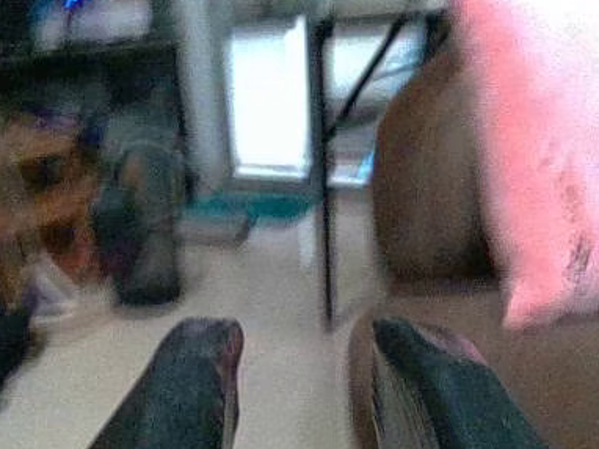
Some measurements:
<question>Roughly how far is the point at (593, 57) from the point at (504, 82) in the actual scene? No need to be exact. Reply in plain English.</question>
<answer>The actual distance between the point at (593, 57) and the point at (504, 82) is close to 0.09 m.</answer>
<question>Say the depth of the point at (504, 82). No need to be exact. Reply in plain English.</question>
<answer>The distance from the camera to the point at (504, 82) is 0.71 m.</answer>
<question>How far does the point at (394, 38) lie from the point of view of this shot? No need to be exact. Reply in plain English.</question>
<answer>The point at (394, 38) is at a depth of 1.28 m.</answer>
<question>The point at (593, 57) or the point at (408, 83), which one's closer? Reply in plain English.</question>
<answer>Between the point at (408, 83) and the point at (593, 57), the one more in the foreground is the point at (593, 57).</answer>
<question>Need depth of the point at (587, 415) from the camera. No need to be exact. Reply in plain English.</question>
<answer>From the viewpoint of this photo, the point at (587, 415) is 0.53 m away.</answer>
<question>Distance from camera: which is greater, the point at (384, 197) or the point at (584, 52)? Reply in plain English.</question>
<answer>Between the point at (384, 197) and the point at (584, 52), the more distant from the lens is the point at (384, 197).</answer>
